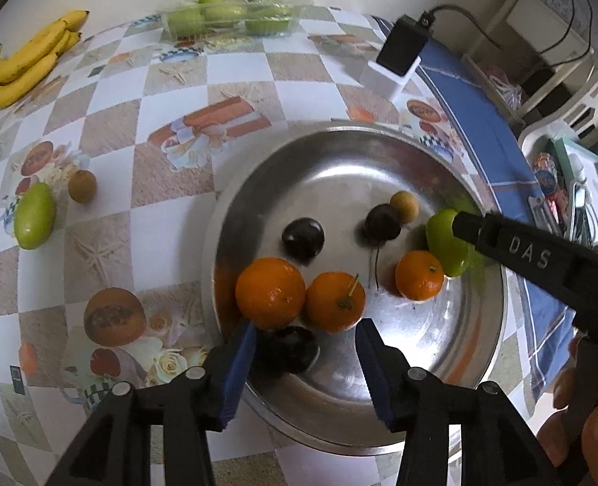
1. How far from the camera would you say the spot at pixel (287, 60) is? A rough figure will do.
24 cm
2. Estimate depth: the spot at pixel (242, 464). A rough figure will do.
12 cm
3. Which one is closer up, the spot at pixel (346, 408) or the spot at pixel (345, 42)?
The spot at pixel (346, 408)
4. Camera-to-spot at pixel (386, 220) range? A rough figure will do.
17 cm
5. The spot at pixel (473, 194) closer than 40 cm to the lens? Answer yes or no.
Yes
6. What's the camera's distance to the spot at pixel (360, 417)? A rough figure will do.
14 cm
